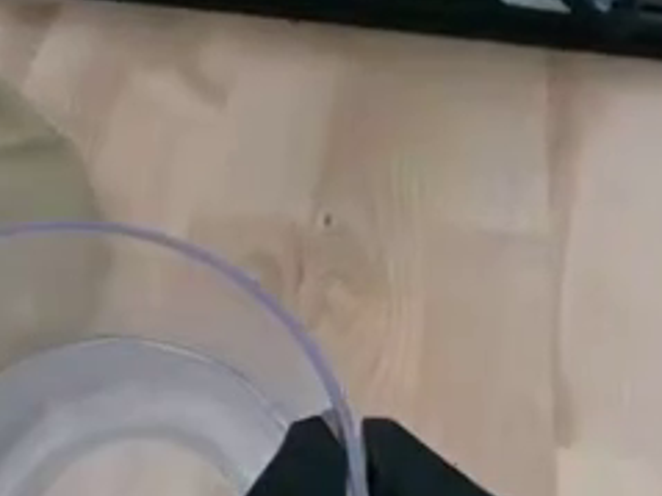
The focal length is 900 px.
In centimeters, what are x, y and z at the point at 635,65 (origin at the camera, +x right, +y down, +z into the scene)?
(13.8, -8.3, 42.8)

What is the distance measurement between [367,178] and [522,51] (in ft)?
0.372

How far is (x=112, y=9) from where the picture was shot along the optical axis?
17.16 inches

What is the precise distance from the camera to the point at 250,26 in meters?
0.433

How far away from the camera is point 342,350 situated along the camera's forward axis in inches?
12.54

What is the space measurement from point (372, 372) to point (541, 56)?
7.61 inches

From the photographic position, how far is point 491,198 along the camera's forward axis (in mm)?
370

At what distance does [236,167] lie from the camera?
374 mm

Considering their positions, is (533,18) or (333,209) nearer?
(333,209)

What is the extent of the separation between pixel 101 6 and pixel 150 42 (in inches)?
1.51

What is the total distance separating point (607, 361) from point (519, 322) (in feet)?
0.109

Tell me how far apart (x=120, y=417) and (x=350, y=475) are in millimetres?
66

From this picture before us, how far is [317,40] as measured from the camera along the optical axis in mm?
429

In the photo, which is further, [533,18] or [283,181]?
[533,18]

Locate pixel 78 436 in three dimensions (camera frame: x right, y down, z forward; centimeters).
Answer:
(-4.2, 3.1, 14.2)

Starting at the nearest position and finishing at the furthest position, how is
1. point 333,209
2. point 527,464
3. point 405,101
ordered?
point 527,464 → point 333,209 → point 405,101

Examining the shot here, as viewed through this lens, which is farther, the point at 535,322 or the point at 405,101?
the point at 405,101

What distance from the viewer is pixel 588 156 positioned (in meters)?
0.388

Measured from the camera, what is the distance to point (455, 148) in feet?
1.272

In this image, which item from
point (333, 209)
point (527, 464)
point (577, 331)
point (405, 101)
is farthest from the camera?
point (405, 101)

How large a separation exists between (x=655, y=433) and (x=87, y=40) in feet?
0.978

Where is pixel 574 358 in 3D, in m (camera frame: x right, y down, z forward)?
(0.085, 0.040, 0.323)

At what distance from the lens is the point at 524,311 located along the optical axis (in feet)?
1.099
